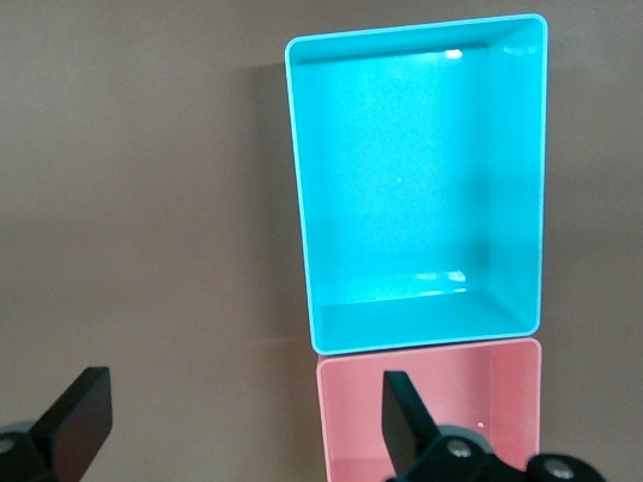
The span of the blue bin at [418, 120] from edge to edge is 25 centimeters.
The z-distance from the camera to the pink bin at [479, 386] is 60 centimeters.
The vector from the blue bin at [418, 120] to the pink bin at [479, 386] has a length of 36 centimeters.
